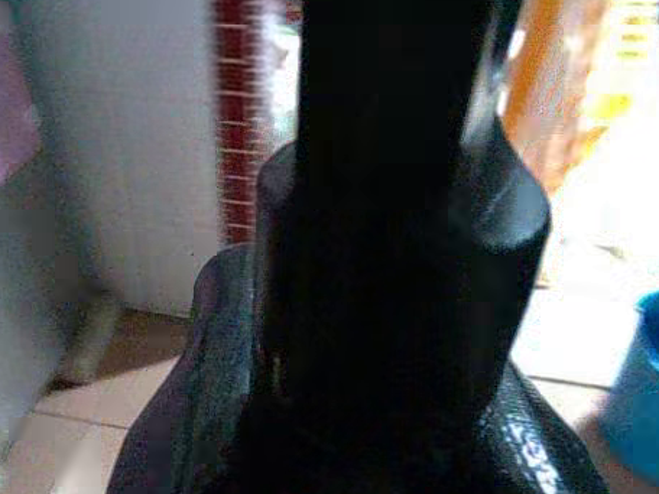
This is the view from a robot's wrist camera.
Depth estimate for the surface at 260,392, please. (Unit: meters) I'd estimate 0.061 m.
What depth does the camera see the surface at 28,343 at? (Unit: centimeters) It's about 87.9 cm away.
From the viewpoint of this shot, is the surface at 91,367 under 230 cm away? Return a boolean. true
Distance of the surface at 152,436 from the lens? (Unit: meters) Approximately 0.058 m.
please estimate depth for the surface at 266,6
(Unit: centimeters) Looks like 81.6 cm.
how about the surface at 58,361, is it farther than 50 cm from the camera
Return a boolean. true
